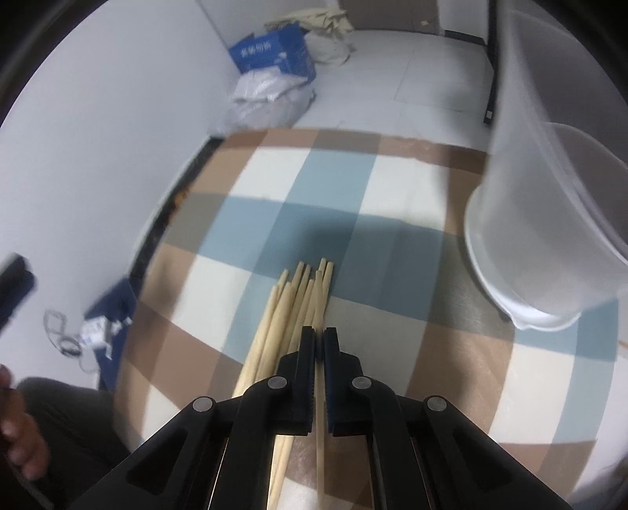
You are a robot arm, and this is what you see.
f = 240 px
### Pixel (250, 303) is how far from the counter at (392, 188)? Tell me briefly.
Estimated: 14.3 cm.

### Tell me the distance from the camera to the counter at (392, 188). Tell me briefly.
Roughly 18.1 cm.

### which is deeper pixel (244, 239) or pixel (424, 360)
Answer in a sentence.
That would be pixel (244, 239).

